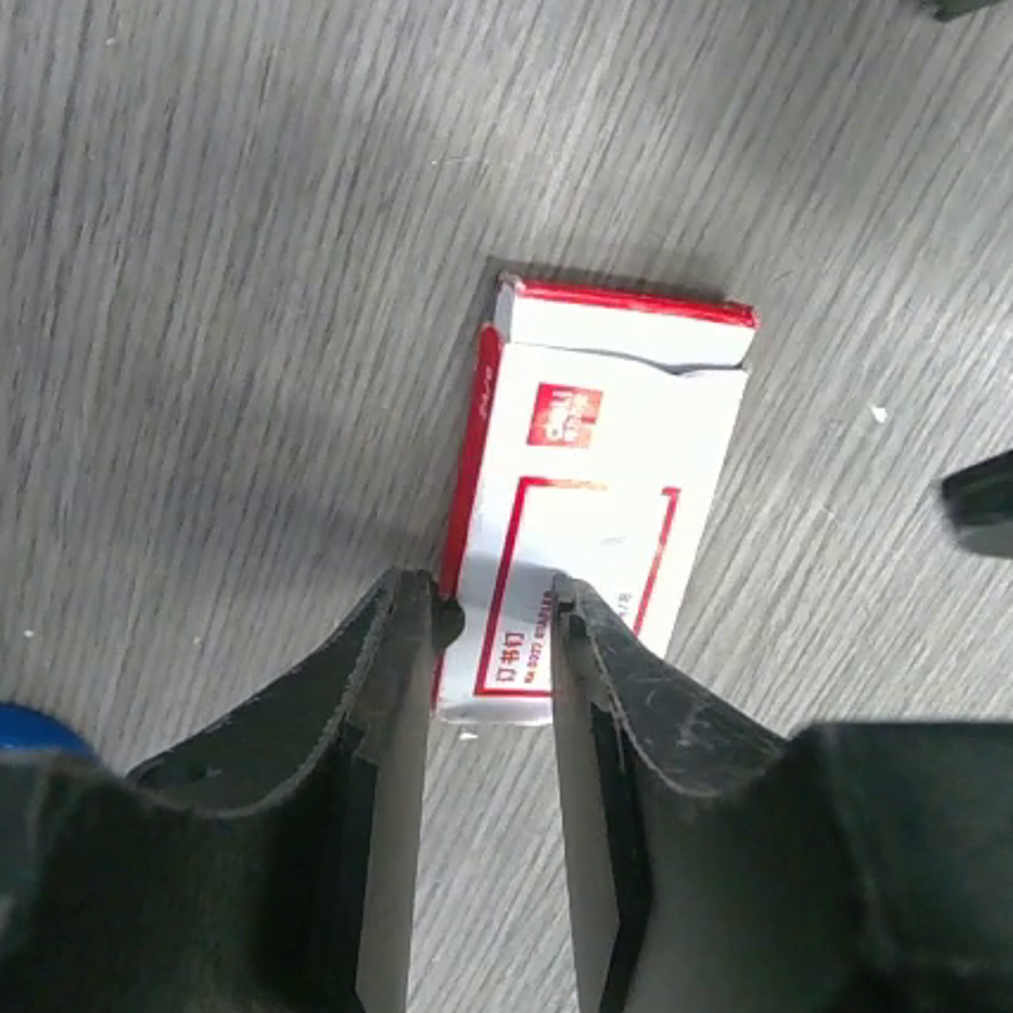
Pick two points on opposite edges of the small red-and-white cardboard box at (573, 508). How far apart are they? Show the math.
Real size ~ 4.0 cm
Opposite edges: (459, 489), (700, 530)
Size in the image = sqrt((700 - 459)**2 + (530 - 489)**2) = 244 px
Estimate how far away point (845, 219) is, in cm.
14.4
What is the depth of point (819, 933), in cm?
3.7
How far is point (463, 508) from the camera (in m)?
0.146
